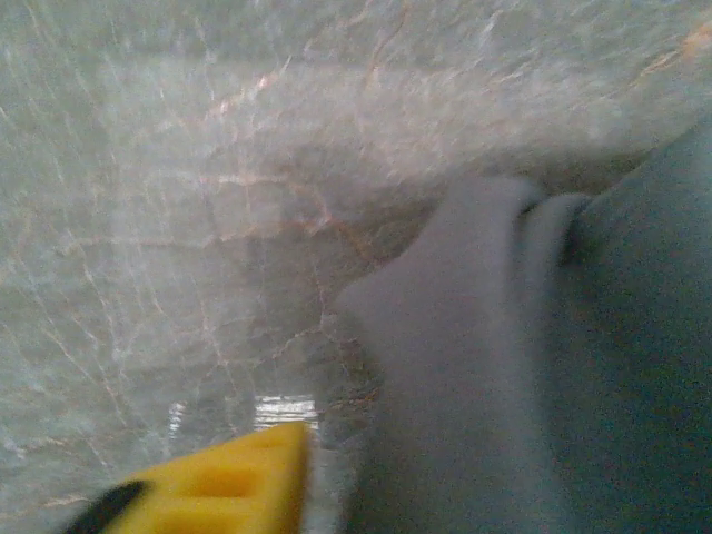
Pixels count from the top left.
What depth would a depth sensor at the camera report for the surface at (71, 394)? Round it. 17 centimeters
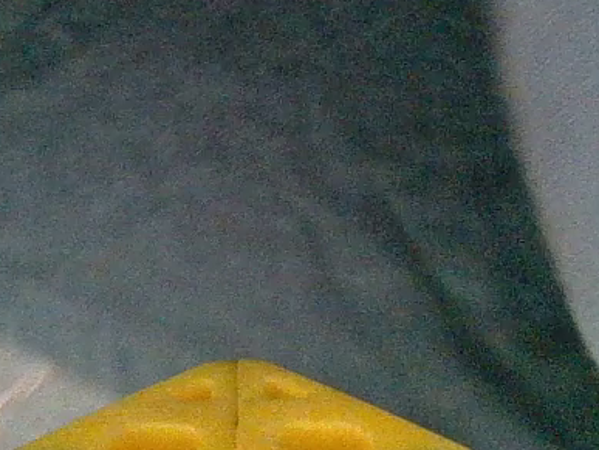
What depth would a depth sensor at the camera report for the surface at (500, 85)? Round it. 19 centimeters
